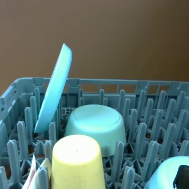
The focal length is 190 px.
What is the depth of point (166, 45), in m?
0.588
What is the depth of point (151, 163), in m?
0.299
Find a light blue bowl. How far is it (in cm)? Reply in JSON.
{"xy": [162, 185], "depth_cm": 21.3}
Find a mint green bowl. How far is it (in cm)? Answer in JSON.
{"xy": [95, 126], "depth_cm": 31.0}
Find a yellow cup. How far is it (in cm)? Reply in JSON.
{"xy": [76, 160], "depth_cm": 20.7}
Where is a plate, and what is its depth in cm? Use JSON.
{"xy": [54, 87], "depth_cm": 29.4}
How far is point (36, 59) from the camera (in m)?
0.575
